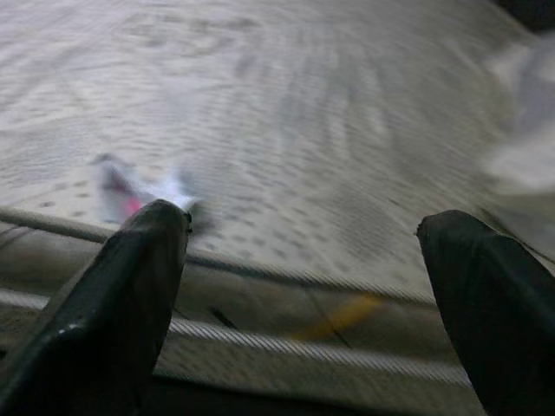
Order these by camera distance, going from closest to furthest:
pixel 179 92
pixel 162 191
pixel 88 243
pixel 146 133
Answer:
pixel 88 243 → pixel 162 191 → pixel 146 133 → pixel 179 92

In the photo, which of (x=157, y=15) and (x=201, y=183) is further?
(x=157, y=15)

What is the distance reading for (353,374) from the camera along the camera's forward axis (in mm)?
331

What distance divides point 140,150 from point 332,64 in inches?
15.28

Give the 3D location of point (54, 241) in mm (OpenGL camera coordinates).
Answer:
(-172, -27, -269)

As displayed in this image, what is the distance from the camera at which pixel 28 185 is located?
0.961 ft

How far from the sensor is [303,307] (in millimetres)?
289

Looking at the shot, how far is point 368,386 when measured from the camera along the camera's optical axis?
348 millimetres

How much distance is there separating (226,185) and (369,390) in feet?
0.818

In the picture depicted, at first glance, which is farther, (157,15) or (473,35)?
(473,35)

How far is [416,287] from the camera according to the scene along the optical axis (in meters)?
0.304

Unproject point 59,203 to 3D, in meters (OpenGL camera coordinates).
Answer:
(-0.180, 0.002, -0.287)

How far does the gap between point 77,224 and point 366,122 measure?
0.372 metres

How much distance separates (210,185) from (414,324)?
21.8 cm

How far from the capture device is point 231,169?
14.06 inches

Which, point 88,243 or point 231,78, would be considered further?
point 231,78

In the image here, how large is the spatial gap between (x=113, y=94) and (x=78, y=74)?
0.193ft

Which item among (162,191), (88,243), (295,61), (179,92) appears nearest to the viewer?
(88,243)

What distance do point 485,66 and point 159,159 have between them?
783 mm

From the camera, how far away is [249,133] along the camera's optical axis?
40.6 centimetres

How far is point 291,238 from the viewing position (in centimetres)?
31.0

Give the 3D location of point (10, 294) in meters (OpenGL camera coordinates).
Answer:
(-0.215, -0.071, -0.281)

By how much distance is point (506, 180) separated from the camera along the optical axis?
33.3cm
